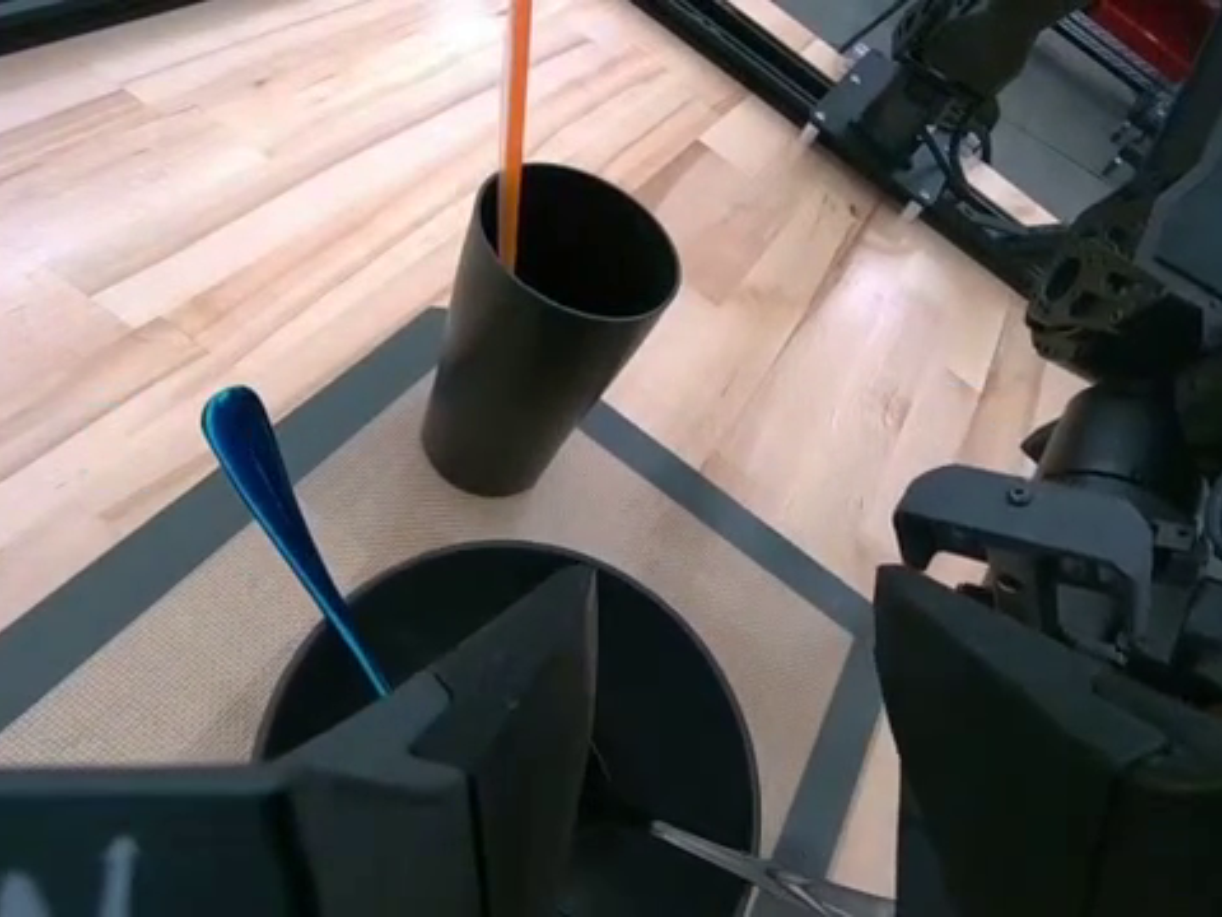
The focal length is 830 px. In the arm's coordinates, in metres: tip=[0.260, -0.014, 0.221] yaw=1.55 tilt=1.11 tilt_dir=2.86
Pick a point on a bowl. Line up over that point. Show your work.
Bowl: pixel (686, 739)
Spot straight below the gripper: below the image
Gap right in the image: about 0.078 m
Gap up in the image: about 0.053 m
Image right, in the arm's axes = (cos(yaw), sin(yaw)) = (cos(1.55), sin(1.55)) = (0.021, 1.000)
Image up, in the arm's axes = (-sin(yaw), cos(yaw)) = (-1.000, 0.021)
Move = gap right * image right + gap up * image up = 0.078 * (0.021, 1.000) + 0.053 * (-1.000, 0.021) = (-0.051, 0.079) m
Target = tip + move = (0.260, -0.014) + (-0.051, 0.079) = (0.209, 0.065) m
Distance to move = sqrt((-0.051)^2 + 0.079^2) = 0.094 m
Lined up before moving (within 0.02 m)? 0.094 >= 0.02, so no
